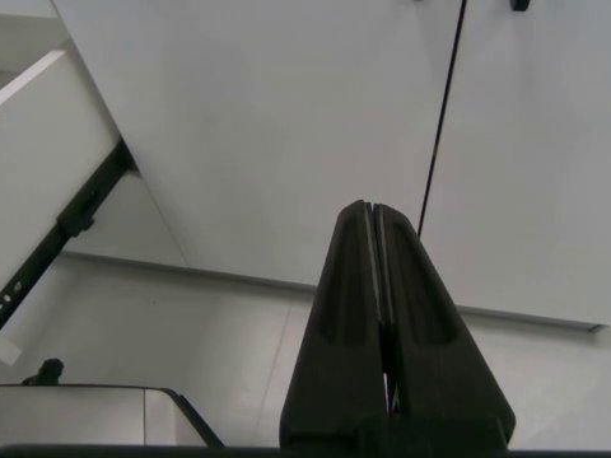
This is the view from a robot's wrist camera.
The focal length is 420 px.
The depth at the spot at pixel (129, 265) is 0.920 meters.
Measured in 3D, the distance from the spot at pixel (414, 135) to the spot at pixel (22, 333) is 0.828 meters.
Looking through the camera, the spot at pixel (523, 199) is about 0.485 meters away.
The z-distance from the camera to the spot at pixel (461, 265) is 0.611 meters.
Measured from the camera, the spot at pixel (22, 333) is 0.844 meters away.
